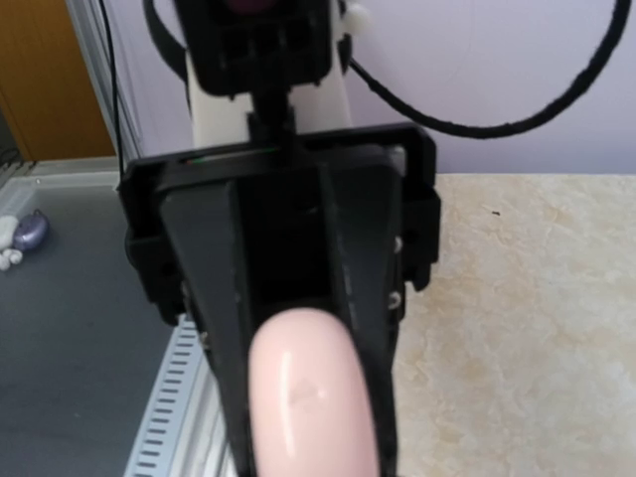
The camera is separated from pixel <488, 274> by 0.53 m.
Pixel <438, 66> has a depth from the camera of 0.63 m.
From the lens, pixel <570, 300> is about 0.49 m away.
